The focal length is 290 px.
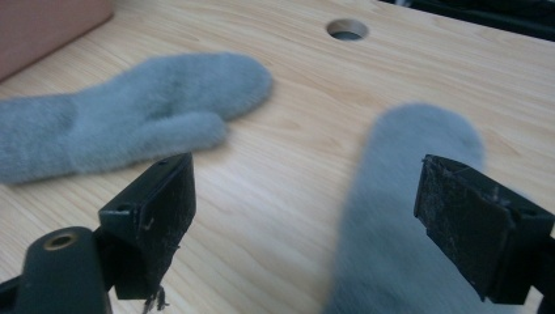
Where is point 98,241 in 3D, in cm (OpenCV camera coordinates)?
(-4.0, 1.9, 6.3)

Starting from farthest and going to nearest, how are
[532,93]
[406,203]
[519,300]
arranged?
[532,93] → [406,203] → [519,300]

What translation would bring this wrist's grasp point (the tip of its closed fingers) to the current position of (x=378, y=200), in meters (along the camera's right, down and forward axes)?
(0.054, 0.021, 0.064)

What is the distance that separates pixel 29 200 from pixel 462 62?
0.416 m

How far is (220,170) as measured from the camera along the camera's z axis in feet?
0.733

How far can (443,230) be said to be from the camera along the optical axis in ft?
0.271

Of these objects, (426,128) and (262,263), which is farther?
(426,128)

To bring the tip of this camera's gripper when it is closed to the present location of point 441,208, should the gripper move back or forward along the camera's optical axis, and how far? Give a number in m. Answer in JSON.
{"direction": "back", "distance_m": 0.030}

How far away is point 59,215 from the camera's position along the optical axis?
203 mm

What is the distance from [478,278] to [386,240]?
94 mm

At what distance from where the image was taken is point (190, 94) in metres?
0.237

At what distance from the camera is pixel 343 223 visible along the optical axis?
7.12 inches

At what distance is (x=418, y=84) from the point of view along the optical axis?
281mm

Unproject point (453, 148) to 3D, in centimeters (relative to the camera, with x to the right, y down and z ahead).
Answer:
(12.3, -0.6, 19.7)

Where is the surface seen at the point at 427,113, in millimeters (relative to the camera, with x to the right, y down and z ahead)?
(114, -33, 215)

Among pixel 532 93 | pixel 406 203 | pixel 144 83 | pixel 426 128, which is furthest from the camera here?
pixel 532 93

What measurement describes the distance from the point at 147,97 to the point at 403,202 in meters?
0.205

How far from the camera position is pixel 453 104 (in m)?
0.264

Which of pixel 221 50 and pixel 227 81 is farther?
pixel 221 50

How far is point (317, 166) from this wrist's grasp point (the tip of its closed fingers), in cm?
11.4

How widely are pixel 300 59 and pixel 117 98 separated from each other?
0.183 m

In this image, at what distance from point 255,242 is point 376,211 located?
8.0 centimetres

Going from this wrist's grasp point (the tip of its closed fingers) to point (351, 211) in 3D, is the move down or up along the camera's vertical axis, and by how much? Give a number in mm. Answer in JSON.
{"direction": "down", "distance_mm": 28}

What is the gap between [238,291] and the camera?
172mm

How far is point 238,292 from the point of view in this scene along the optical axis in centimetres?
17.2

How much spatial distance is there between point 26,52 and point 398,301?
40.7cm

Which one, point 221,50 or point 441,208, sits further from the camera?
point 221,50
